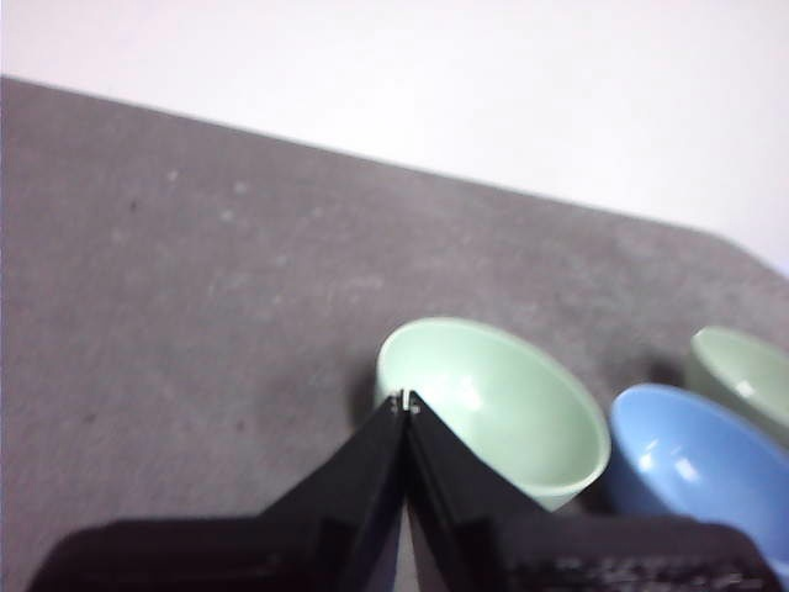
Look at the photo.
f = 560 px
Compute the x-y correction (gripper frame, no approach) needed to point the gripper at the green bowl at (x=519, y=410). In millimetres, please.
It's 76 mm right and 128 mm down in the gripper's frame.
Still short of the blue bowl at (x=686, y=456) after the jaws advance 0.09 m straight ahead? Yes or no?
yes
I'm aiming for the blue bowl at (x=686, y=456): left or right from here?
Right, no doubt.
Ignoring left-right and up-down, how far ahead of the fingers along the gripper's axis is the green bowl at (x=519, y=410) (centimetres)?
Approximately 20.5 cm.
